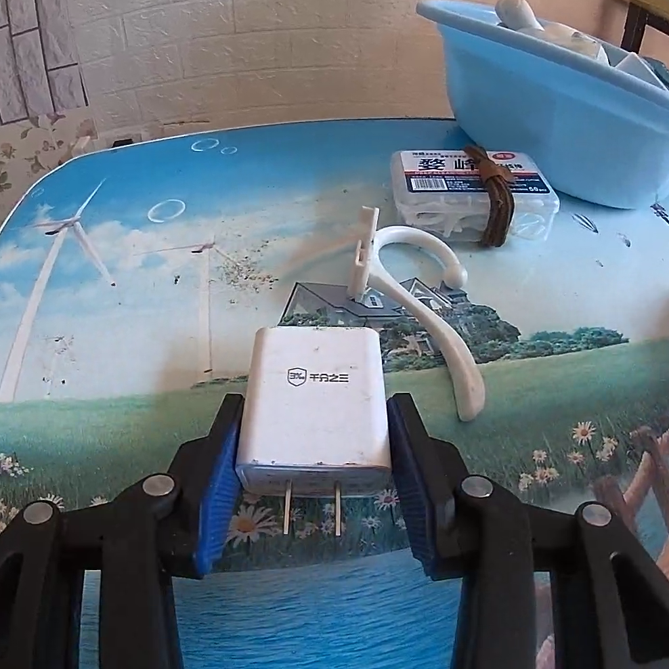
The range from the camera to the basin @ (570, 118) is 18 centimetres.
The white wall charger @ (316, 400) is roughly 4 centimetres across.
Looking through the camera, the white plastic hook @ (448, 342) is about 14 centimetres away.
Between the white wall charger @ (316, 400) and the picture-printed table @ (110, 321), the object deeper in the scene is the picture-printed table.
